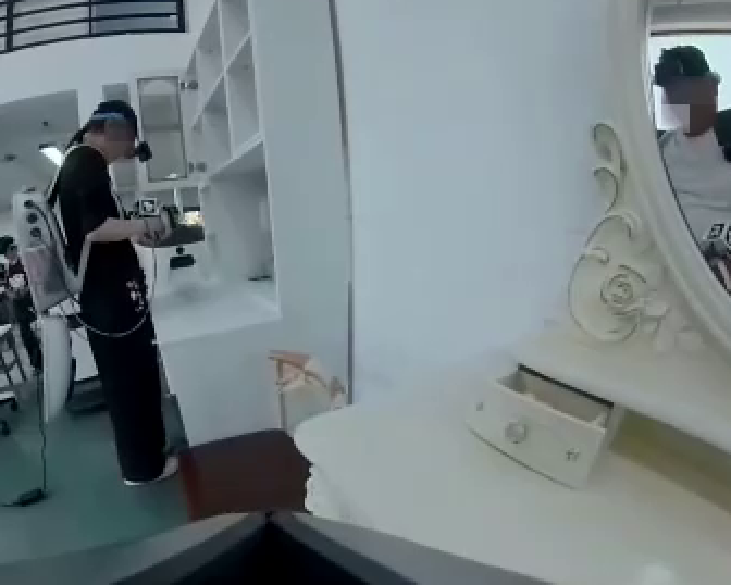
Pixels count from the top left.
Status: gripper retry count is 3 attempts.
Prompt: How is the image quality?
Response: Slightly blurry, with a cool tint

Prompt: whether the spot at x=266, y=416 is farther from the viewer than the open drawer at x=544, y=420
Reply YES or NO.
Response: YES

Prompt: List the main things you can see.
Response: Dressing table, mirror, small drawer, white shelves, person, dark brown seat, green floor

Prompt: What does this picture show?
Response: A room with an ornate cream dressing table and mirror on the right, and a person in dark clothes wearing head-mounted gear and a backpack standing by white shelving on the left.

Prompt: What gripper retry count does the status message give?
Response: The gripper retry count is 3 attempts.

